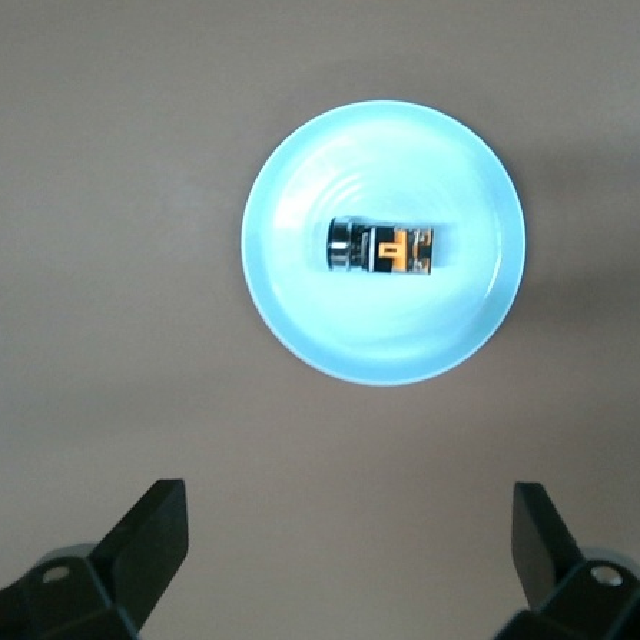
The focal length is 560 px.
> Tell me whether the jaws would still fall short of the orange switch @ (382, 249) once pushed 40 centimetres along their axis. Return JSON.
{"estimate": false}
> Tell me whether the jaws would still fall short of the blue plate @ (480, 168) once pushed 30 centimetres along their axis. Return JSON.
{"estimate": false}
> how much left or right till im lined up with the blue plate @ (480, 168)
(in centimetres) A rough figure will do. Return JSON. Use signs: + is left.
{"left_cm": -7}
